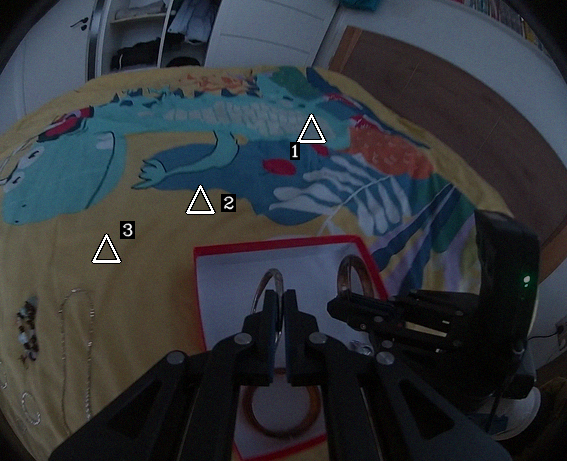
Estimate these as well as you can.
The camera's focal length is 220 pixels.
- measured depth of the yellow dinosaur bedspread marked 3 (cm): 19
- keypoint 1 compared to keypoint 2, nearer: keypoint 2
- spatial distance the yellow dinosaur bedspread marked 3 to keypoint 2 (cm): 14
